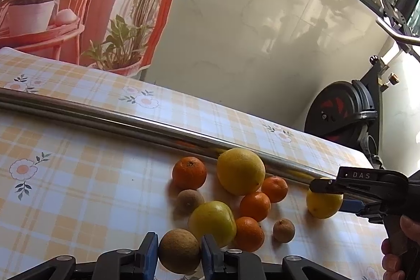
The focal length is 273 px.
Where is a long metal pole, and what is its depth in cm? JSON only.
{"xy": [81, 112], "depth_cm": 31.9}
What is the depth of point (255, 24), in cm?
121.0
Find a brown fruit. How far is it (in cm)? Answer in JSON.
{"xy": [179, 250], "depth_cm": 13.2}
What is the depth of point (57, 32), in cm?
62.5
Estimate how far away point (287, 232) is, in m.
0.292
